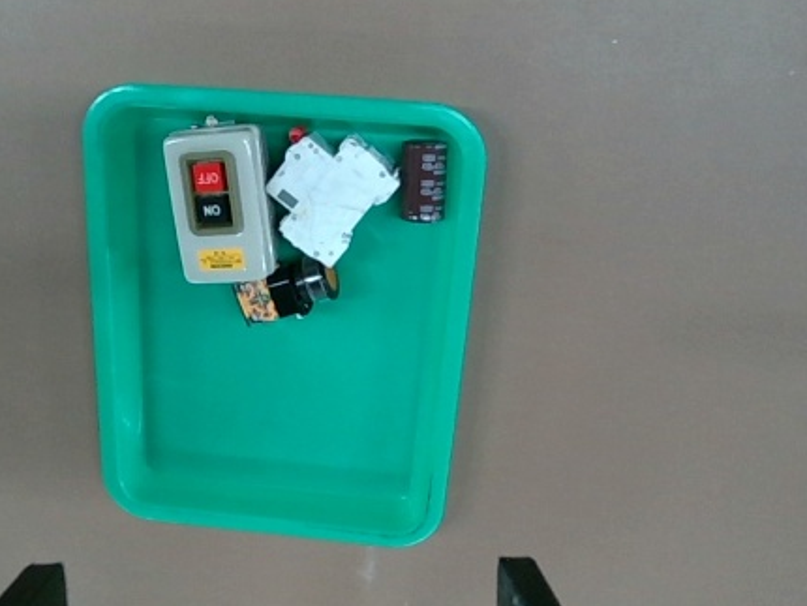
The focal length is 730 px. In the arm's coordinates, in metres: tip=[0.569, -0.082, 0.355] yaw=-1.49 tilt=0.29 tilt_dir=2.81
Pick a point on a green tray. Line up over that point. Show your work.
Green tray: at (288, 441)
Spot straight below the gripper: (377, 206)
Gap right in the picture ~ -0.070 m
Gap up in the picture ~ -0.188 m
Picture right, in the arm's axes = (cos(yaw), sin(yaw)) = (cos(-1.49), sin(-1.49)) = (0.081, -0.997)
Picture up, in the arm's axes = (-sin(yaw), cos(yaw)) = (0.997, 0.081)
Move = gap right * picture right + gap up * picture up = -0.070 * (0.081, -0.997) + (-0.188) * (0.997, 0.081) = (-0.193, 0.055) m
New position = tip + move = (0.569, -0.082) + (-0.193, 0.055) = (0.376, -0.027) m
Distance to move = sqrt((-0.193)**2 + 0.055**2) = 0.201 m
Lined up before the move (within 0.02 m)? 0.201 >= 0.02, so no
